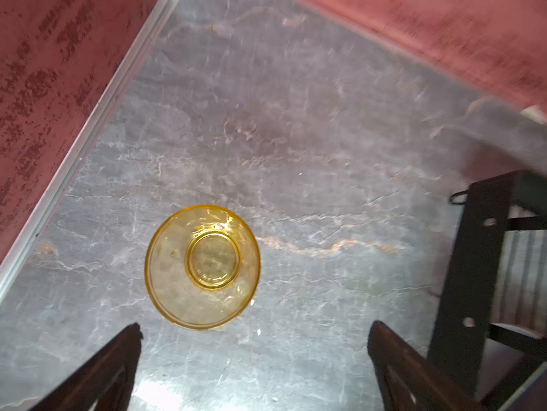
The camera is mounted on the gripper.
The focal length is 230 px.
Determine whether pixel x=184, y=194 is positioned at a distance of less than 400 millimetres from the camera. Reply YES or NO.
YES
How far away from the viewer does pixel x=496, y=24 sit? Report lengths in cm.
30.4 centimetres
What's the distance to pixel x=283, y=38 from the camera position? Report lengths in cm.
31.3 centimetres
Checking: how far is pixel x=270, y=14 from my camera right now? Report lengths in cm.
31.6 centimetres
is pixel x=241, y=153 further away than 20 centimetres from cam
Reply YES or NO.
YES
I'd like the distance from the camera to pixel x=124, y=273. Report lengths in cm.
23.4 centimetres
